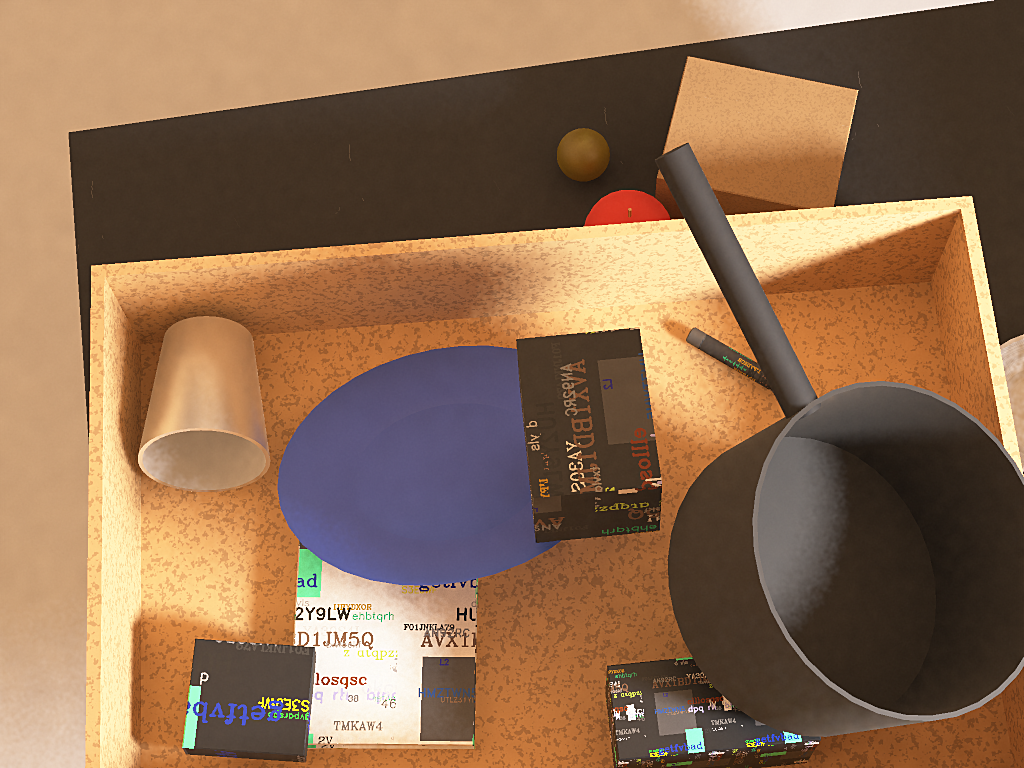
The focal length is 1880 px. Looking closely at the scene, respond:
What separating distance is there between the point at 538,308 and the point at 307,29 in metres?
1.27

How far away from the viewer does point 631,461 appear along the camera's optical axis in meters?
1.17

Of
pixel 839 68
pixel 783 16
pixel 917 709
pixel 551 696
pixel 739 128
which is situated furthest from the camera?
pixel 783 16

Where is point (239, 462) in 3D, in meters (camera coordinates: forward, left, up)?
(1.338, 0.193, -0.056)

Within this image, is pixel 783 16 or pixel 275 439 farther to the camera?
pixel 783 16

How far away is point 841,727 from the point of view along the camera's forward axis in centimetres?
111.4

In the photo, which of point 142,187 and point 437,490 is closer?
point 437,490

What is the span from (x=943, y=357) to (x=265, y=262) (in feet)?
1.61

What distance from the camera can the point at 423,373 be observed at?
1.36 metres

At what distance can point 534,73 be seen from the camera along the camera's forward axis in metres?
1.46

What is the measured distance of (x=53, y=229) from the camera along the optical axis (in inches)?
95.88

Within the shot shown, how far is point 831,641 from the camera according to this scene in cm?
118.4

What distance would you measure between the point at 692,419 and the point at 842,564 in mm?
191

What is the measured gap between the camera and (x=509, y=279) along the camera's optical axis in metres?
1.33

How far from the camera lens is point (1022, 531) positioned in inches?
45.04

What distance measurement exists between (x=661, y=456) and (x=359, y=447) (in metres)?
0.21

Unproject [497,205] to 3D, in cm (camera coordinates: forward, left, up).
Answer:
(142.2, 1.1, 13.5)
